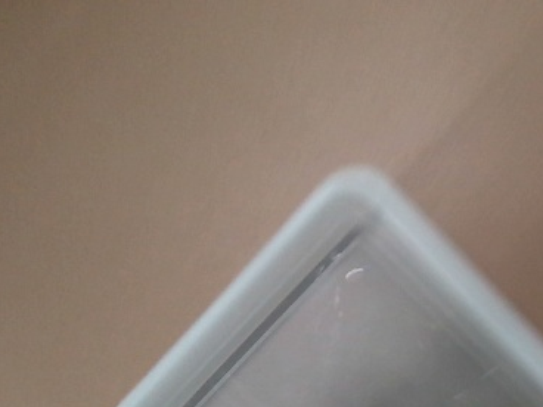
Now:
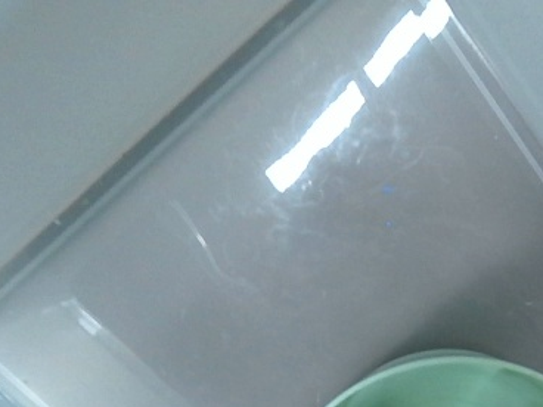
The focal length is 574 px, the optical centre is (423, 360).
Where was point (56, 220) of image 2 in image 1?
out of view
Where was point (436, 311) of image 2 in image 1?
out of view
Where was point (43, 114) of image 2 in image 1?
[151, 365]
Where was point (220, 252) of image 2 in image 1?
out of view
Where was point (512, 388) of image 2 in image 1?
out of view
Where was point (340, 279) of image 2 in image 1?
out of view
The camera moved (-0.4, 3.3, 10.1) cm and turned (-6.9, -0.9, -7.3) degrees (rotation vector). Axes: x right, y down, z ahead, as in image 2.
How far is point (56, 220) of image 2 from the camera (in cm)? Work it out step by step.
In image 1: out of view, so can't triangulate
Depth by eye ≈ 20.0 cm
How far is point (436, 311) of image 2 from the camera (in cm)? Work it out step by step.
In image 1: out of view, so can't triangulate
Depth by eye ≈ 21.9 cm
